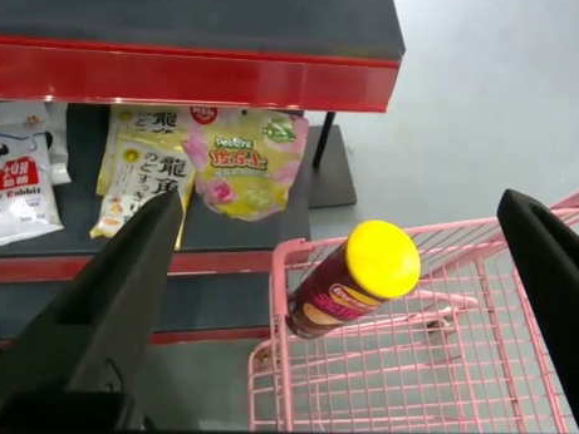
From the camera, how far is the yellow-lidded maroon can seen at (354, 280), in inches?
~12.6 in.
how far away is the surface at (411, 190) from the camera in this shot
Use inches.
~53.9 in.
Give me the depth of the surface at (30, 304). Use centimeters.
~95.7 cm.
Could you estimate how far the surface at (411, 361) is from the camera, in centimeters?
~110.2 cm.
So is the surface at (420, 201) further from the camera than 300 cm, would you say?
No.
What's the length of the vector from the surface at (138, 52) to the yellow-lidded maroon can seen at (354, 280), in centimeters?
~21.9 cm.
